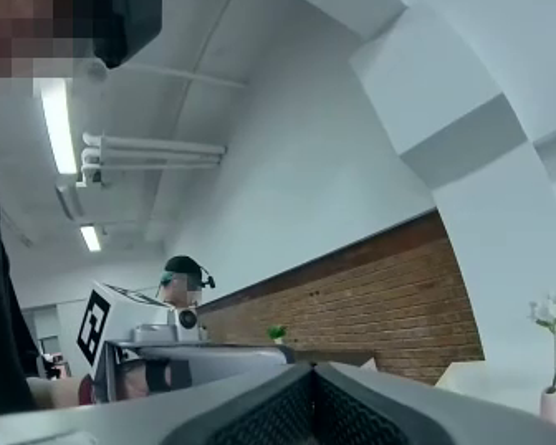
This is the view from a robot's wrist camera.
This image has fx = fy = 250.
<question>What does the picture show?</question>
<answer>A tilted indoor view shows a room with a partly brick wall, white pipes and lights on the ceiling, a person in a dark cap, and dark gripper jaws at the bottom edge.</answer>
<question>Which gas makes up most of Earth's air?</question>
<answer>Nitrogen makes up most of Earth's air.</answer>
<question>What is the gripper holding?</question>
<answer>The gripper doesn't appear to be holding anything.</answer>
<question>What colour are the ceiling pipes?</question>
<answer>The pipes are white.</answer>
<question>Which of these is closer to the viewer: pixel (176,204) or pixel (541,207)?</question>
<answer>pixel (541,207)</answer>
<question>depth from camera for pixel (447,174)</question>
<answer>2.7 feet</answer>
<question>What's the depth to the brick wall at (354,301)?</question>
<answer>4.9 feet</answer>
